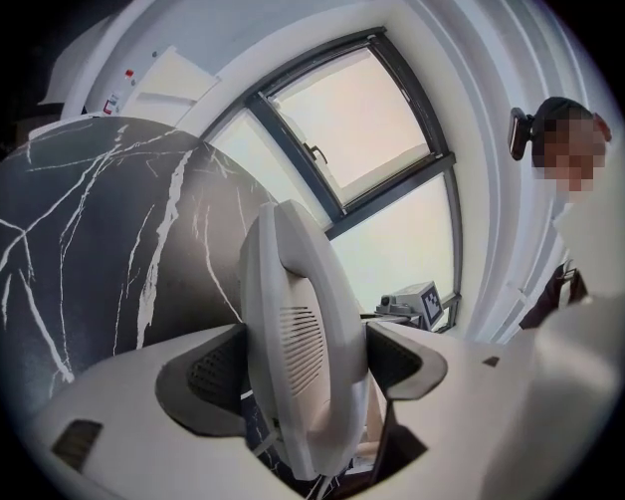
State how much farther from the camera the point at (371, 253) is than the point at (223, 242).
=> 921 mm.
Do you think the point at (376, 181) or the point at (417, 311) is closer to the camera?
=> The point at (417, 311).
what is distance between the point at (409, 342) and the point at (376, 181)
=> 1009 mm.
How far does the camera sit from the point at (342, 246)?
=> 1096 mm.
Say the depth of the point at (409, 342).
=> 67 mm.
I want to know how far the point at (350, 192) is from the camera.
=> 918 mm.
